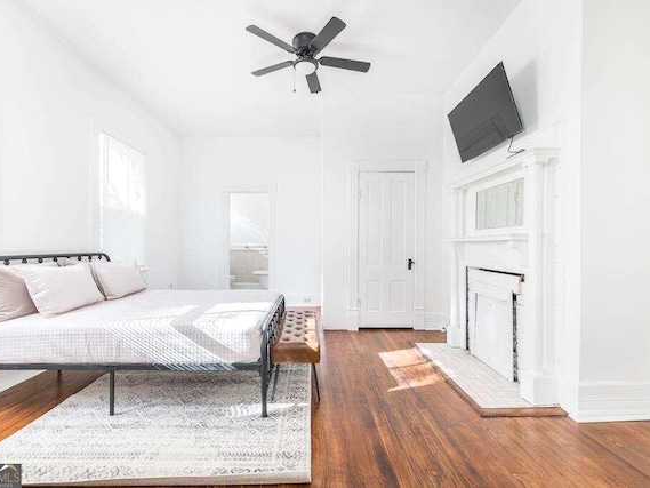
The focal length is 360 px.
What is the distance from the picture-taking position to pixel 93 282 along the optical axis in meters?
2.85

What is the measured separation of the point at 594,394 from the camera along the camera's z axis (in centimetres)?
230

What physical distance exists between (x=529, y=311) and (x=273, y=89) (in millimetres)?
3540

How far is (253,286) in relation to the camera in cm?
747

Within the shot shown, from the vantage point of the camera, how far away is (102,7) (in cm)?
277

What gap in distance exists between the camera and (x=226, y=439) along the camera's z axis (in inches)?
75.5

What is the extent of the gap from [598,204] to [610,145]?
14.6 inches

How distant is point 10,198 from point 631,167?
4.26m

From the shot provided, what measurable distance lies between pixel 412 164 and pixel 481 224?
158 centimetres

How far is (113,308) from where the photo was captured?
264cm

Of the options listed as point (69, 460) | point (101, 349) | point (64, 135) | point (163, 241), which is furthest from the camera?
point (163, 241)

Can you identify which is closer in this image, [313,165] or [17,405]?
[17,405]

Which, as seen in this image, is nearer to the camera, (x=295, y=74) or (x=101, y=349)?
(x=101, y=349)

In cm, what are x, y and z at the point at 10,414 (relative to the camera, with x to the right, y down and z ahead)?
(-196, 106, 219)

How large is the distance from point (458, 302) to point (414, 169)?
1.82 m

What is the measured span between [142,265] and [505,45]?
4.74 meters

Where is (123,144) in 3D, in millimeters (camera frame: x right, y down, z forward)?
(-2434, -1201, 4290)

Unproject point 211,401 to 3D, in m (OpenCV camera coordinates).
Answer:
(-0.76, 1.05, 2.39)

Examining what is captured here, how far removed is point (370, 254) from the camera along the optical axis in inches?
184

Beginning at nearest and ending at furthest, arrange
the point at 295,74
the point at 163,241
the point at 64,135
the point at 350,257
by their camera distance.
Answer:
the point at 64,135
the point at 295,74
the point at 350,257
the point at 163,241

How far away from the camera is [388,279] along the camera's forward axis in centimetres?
466

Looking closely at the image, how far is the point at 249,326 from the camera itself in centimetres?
223

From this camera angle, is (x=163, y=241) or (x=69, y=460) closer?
(x=69, y=460)
